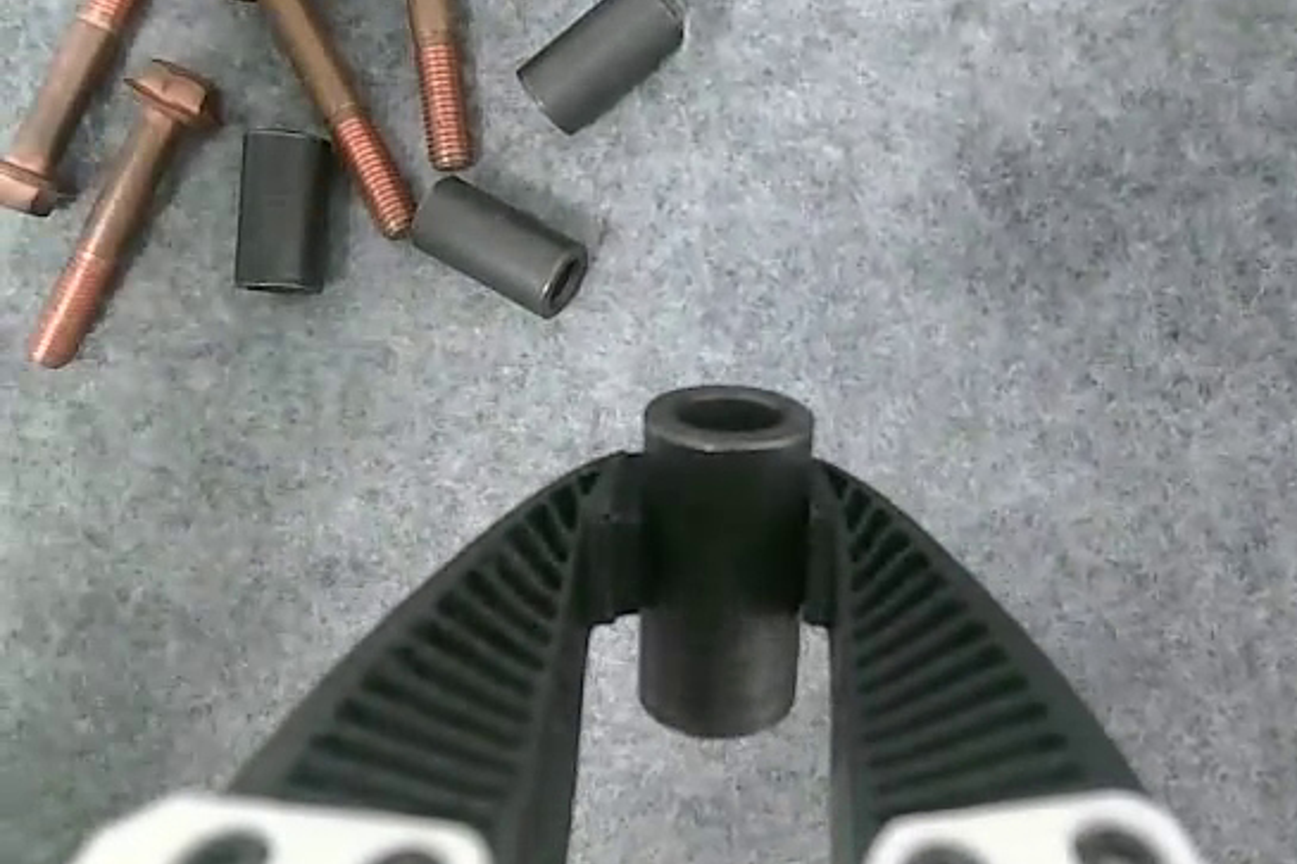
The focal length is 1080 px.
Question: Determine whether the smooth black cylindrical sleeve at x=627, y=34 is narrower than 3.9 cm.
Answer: Yes

